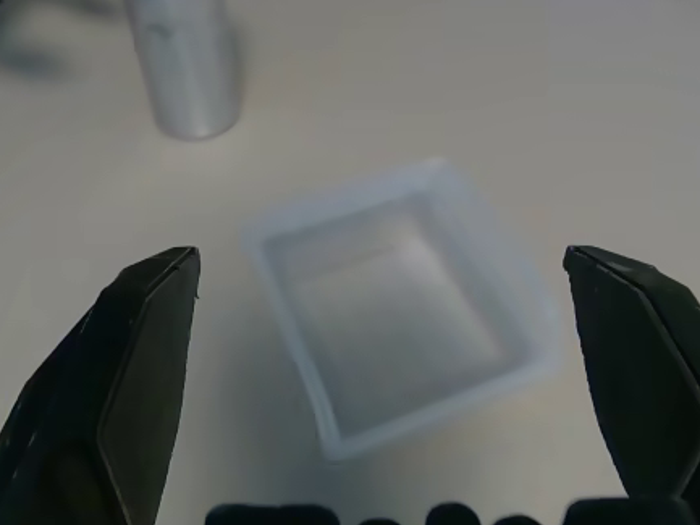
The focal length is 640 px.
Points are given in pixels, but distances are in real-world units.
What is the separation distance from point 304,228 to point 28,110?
8.00 inches

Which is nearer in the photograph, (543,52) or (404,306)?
(404,306)

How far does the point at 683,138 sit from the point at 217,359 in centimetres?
29.0

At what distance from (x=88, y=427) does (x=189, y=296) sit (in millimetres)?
43

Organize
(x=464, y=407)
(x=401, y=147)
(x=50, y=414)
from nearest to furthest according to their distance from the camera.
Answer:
(x=50, y=414) → (x=464, y=407) → (x=401, y=147)

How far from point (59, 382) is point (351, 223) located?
0.25 metres

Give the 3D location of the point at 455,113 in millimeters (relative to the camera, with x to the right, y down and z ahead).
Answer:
(63, -90, 385)

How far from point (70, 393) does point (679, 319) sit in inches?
3.33

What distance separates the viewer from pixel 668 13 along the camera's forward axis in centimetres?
46.1

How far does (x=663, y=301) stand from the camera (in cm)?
9.8

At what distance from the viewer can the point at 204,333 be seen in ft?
0.94

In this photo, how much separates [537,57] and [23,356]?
354mm

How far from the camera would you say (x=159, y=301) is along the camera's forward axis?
101mm

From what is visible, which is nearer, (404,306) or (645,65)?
(404,306)

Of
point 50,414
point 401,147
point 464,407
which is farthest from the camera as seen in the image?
point 401,147

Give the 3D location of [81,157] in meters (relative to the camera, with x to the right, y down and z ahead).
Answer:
(-0.154, -0.060, 0.359)

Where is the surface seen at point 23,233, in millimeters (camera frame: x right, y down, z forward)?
(-167, -15, 321)

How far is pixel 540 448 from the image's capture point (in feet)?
0.83

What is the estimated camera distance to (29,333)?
11.11 inches

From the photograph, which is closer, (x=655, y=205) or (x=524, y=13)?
(x=655, y=205)

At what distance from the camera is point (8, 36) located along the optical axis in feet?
1.45

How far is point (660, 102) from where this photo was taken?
0.39 meters

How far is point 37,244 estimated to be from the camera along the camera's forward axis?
1.037ft
